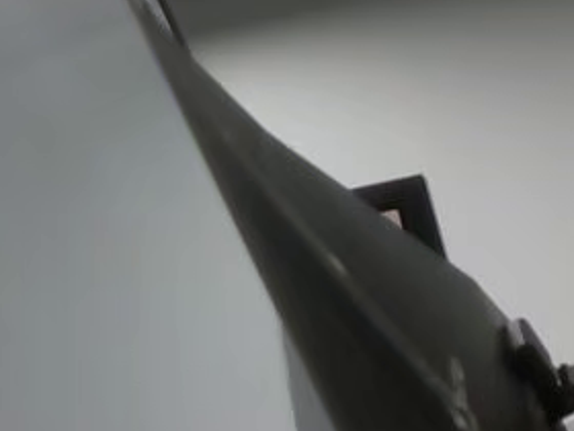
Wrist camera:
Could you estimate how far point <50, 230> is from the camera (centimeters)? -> ~44.4 centimeters
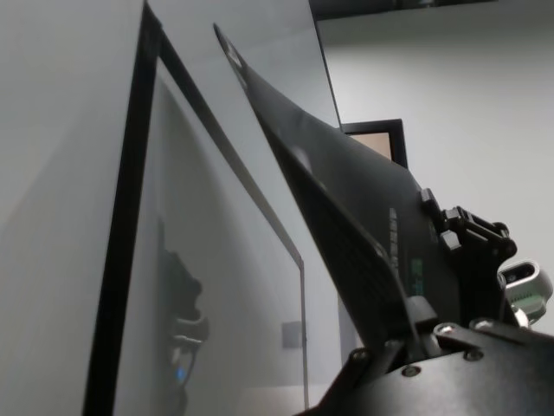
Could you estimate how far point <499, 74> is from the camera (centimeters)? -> ~217.2 centimeters
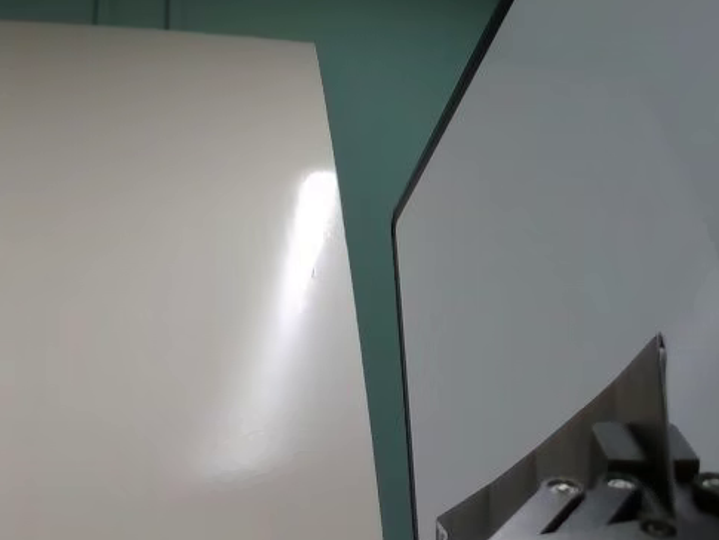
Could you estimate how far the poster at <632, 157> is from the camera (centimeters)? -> ~46.7 centimeters
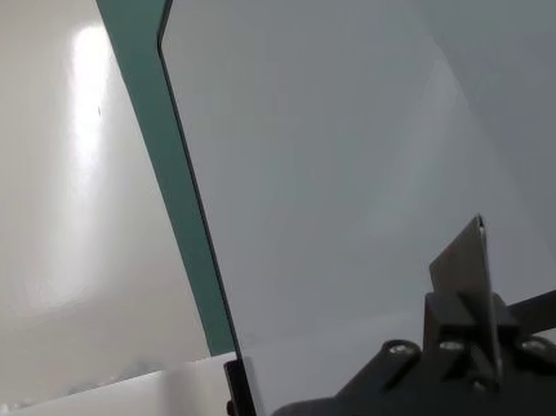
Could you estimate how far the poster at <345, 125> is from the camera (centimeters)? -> ~52.6 centimeters
